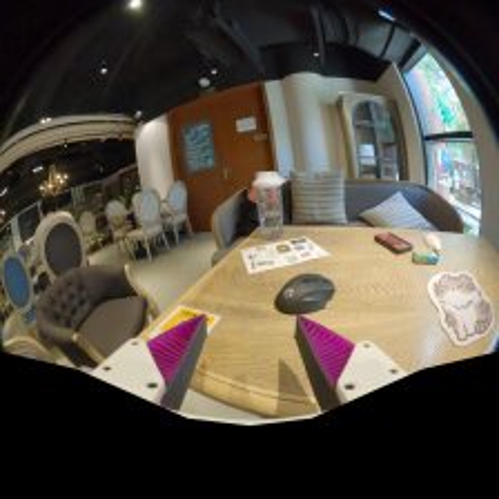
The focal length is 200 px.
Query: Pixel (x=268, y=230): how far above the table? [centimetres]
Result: Approximately 3.5 centimetres
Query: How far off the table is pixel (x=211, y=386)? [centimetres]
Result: Approximately 0.0 centimetres
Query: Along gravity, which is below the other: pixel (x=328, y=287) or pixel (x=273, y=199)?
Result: Pixel (x=328, y=287)
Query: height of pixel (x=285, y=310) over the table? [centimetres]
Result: Approximately 0.0 centimetres
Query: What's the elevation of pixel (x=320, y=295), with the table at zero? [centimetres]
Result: Approximately 2.0 centimetres
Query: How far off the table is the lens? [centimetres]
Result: Approximately 23.0 centimetres
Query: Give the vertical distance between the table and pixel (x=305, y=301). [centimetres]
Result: Approximately 2.0 centimetres
